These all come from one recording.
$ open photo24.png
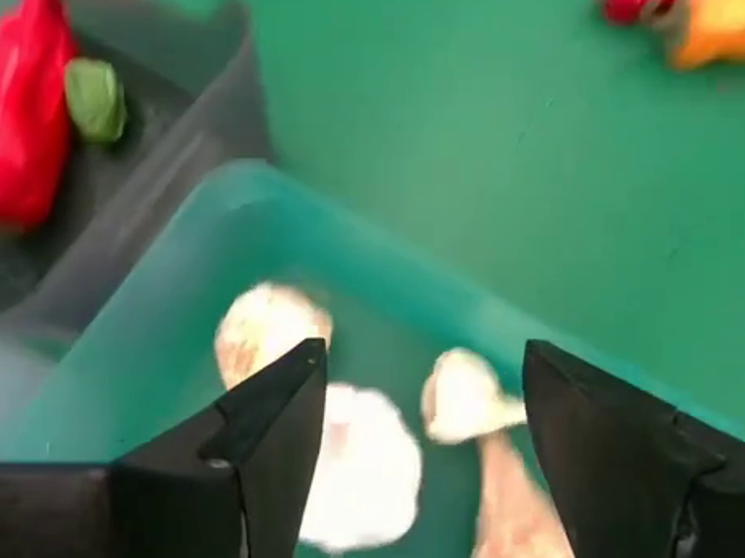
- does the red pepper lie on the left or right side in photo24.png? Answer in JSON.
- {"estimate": "left"}
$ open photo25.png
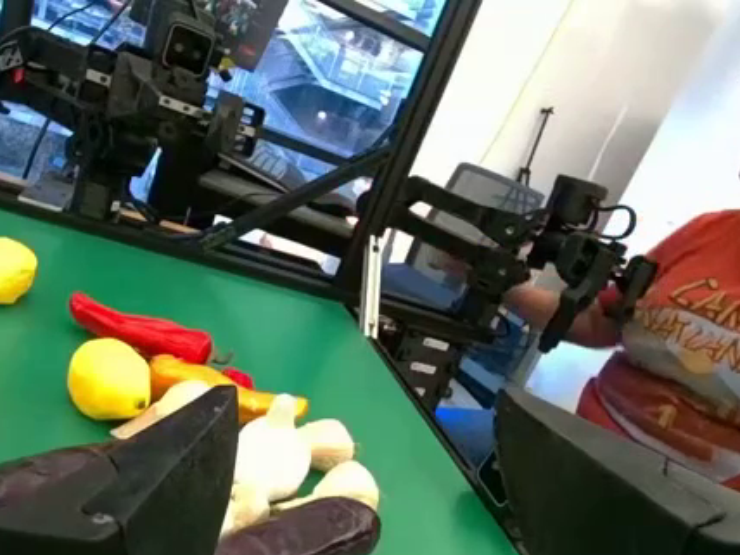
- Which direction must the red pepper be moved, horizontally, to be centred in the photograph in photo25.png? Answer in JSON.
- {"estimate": "right"}
